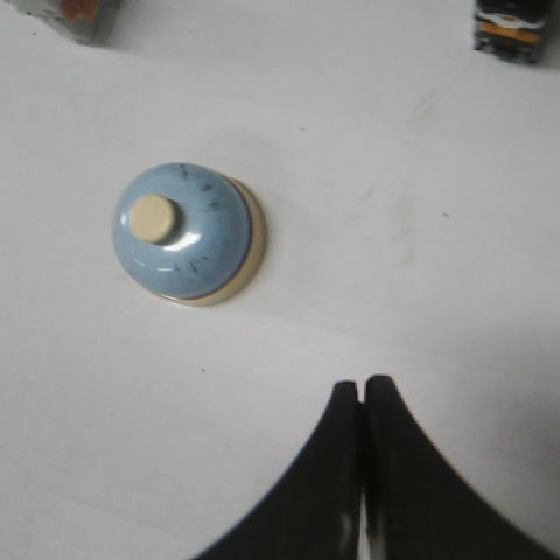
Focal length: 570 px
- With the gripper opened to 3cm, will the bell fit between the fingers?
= No
